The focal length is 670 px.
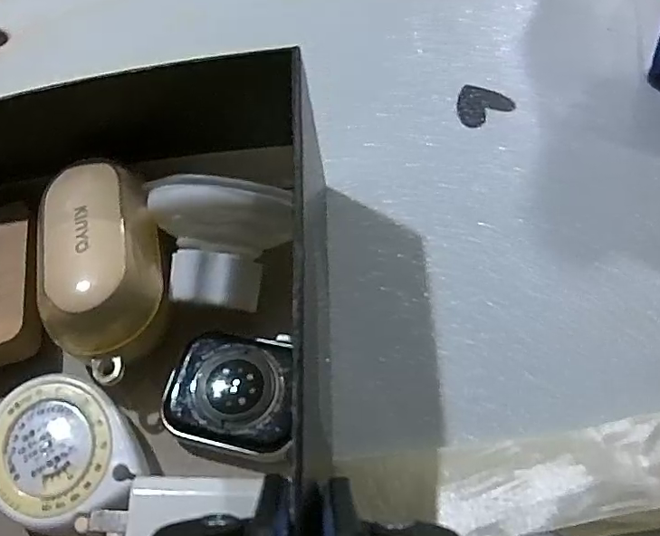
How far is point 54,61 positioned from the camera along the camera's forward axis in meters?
0.329

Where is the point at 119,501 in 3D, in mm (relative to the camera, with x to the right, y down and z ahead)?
(-63, 69, 185)

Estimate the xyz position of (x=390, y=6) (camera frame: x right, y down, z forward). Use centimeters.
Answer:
(3.0, -12.9, 31.5)

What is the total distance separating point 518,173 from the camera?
25.2 cm

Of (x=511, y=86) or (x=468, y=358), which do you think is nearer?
(x=468, y=358)

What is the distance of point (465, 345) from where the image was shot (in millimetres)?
216

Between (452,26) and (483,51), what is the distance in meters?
0.023

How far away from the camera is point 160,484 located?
0.173 metres

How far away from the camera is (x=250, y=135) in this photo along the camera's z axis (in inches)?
9.12

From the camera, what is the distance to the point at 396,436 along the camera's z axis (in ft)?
0.663

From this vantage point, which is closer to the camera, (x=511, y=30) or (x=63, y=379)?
(x=63, y=379)

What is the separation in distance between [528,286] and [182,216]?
117 mm

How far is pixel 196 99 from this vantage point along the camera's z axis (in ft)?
0.712

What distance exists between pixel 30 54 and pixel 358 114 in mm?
196

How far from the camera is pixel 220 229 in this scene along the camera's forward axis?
205 millimetres

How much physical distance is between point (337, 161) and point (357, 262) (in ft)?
0.157

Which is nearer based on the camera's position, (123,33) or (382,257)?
(382,257)
